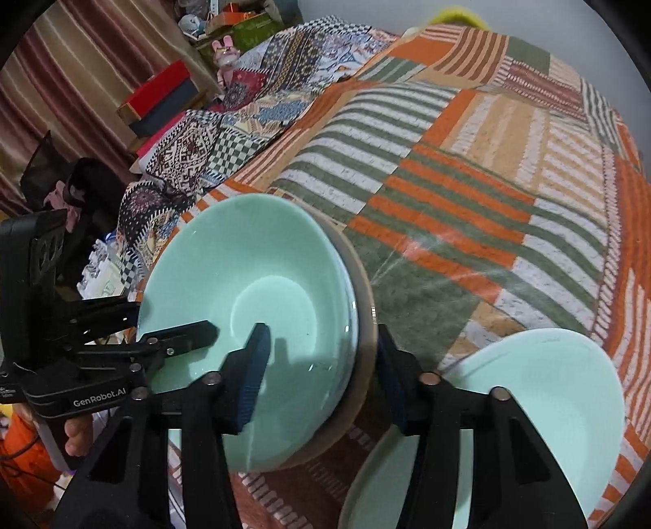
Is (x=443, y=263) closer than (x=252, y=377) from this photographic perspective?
No

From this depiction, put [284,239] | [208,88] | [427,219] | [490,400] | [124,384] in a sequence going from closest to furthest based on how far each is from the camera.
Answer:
[490,400], [124,384], [284,239], [427,219], [208,88]

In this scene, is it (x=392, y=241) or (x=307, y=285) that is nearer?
(x=307, y=285)

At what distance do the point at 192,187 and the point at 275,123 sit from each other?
24.4 centimetres

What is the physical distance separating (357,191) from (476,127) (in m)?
0.149

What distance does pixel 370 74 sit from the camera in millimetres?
357

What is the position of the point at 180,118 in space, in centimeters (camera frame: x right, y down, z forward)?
(-41.7, -46.2, 57.6)

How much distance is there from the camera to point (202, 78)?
107.0 cm

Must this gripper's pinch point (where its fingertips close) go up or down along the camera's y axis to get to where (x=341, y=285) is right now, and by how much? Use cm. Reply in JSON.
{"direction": "up", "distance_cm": 3.0}

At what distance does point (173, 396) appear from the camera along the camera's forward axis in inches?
2.75

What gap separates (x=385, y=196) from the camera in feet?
0.608

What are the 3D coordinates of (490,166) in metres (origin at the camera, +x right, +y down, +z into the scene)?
(0.150, -0.091, 0.167)

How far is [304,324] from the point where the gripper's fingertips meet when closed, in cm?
1.6

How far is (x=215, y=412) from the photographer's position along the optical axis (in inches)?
2.52

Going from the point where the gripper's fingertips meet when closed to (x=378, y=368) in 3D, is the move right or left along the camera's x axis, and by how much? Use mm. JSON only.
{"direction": "right", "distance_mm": 25}

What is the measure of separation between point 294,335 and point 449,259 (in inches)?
4.24

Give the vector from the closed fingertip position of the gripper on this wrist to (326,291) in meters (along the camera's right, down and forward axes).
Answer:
(0.003, -0.026, 0.001)

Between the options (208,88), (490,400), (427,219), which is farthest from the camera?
(208,88)

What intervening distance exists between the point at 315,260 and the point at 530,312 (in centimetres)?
13.3

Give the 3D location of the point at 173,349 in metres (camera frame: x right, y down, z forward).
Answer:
(-0.089, 0.049, 0.131)

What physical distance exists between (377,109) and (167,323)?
0.284 meters

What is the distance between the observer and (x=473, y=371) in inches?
3.75

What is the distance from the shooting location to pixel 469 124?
18.8cm

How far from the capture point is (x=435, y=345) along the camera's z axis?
0.130m

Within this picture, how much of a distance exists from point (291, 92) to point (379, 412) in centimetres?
72.9

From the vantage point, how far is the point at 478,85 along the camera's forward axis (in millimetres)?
279

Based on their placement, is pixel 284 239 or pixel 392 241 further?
pixel 392 241
